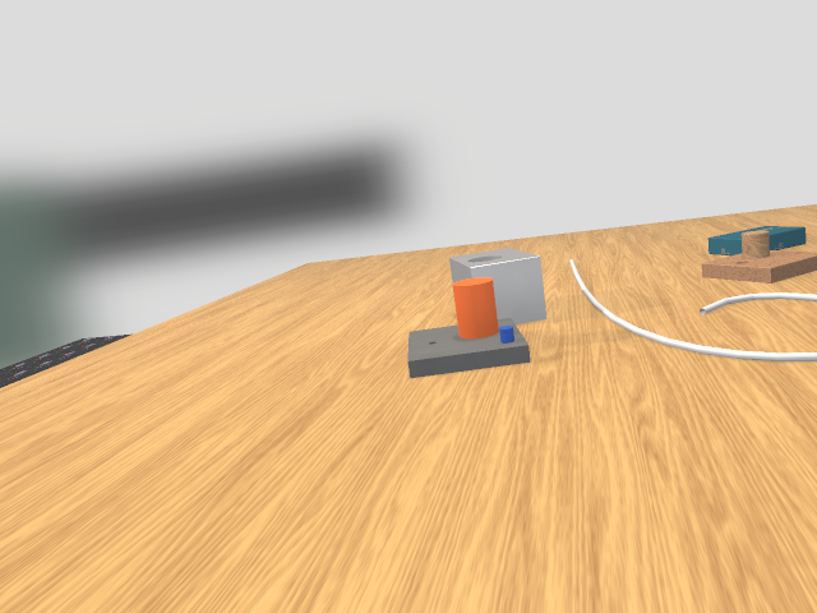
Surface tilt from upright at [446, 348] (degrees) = 90
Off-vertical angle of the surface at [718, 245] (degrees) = 1
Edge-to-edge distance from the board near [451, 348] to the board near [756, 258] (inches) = 9
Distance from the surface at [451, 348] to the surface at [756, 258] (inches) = 13
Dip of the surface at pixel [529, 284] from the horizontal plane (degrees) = 90
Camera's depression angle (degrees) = 11
